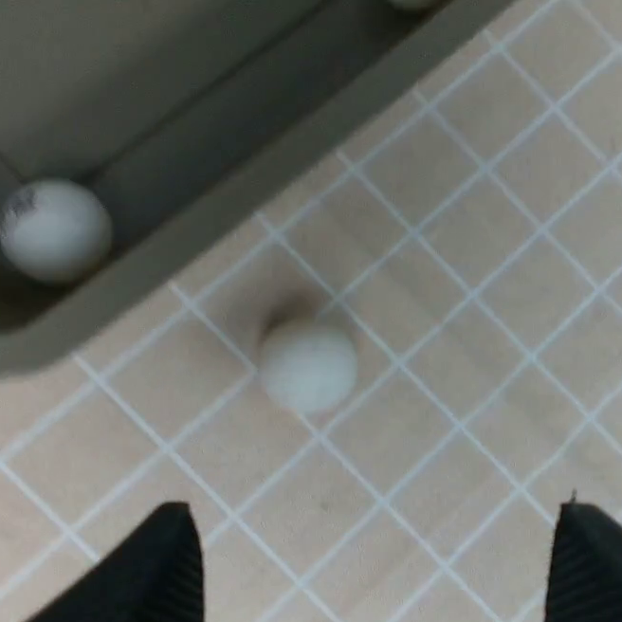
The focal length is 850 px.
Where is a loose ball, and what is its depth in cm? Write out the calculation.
Location: (309, 365)
Edges: (259, 366), (356, 366)
Size in pixels = 356 - 259 = 97 px
True size ≈ 3.8 cm
Depth = focal length × true size / size in pixels = 850 × 3.8 / 97 = 33.3 cm
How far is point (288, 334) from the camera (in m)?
0.328
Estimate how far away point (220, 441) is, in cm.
34.9
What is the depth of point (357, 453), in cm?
36.0
